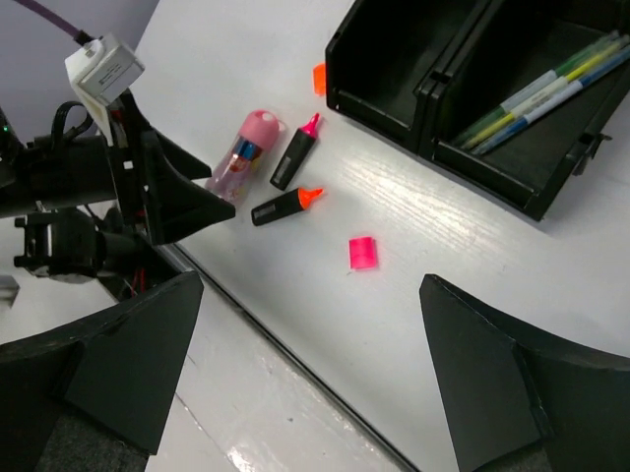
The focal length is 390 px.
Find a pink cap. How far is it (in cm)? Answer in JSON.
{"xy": [261, 127], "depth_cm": 45.4}
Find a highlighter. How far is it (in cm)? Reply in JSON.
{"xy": [296, 201], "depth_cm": 43.6}
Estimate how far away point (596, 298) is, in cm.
30.4
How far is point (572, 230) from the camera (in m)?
0.32
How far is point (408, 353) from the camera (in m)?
0.37
